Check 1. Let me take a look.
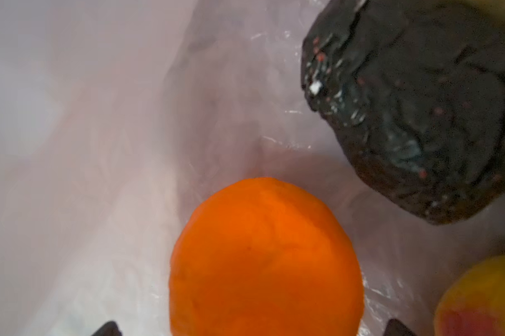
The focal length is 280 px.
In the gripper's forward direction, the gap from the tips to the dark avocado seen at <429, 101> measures 0.008 meters.
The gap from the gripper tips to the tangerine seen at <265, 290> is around 0.019 meters.
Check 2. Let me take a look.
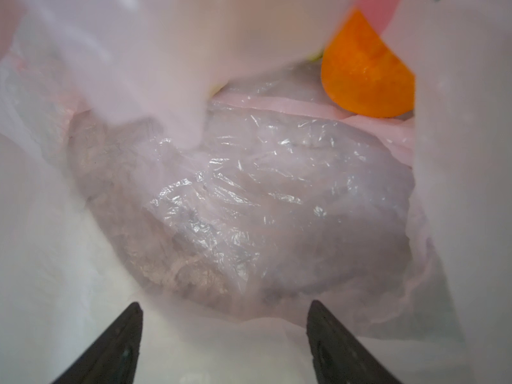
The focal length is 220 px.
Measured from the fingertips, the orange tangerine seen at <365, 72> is 0.132 meters away.
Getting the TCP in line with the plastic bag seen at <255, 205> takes 0.020 meters right and 0.011 meters up.
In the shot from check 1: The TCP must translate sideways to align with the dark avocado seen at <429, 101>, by 0.044 meters right.
